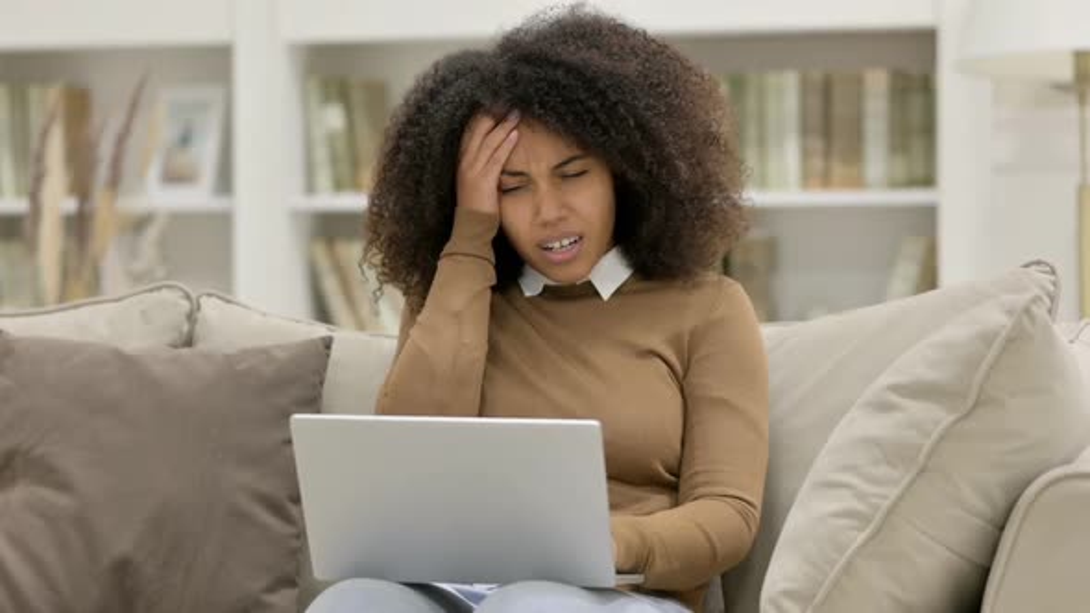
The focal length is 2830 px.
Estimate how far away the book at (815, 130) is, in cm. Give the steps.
Edges: (816, 71), (815, 189)
True span ≈ 23.8 cm
Apparent span = √((816 - 815)² + (189 - 71)²) = 118 px
Distance from the camera = focal length × true span / apparent span = 2830 × 23.8 / 118 = 570.8 cm
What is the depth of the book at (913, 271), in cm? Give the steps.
Edges: (910, 235), (910, 295)
True span ≈ 12.2 cm
Apparent span = 295 - 235 = 60 px
Distance from the camera = focal length × true span / apparent span = 2830 × 12.2 / 60 = 575.4 cm
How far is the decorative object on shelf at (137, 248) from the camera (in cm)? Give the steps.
Edges: (141, 216), (141, 288)
True span ≈ 15.8 cm
Apparent span = 288 - 216 = 72 px
Distance from the camera = focal length × true span / apparent span = 2830 × 15.8 / 72 = 621.0 cm
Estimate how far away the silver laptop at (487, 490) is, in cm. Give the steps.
Edges: (300, 497), (609, 503)
True span ≈ 29.3 cm
Apparent span = √((609 - 300)² + (503 - 497)²) = 309 px
Distance from the camera = focal length × true span / apparent span = 2830 × 29.3 / 309 = 268.3 cm
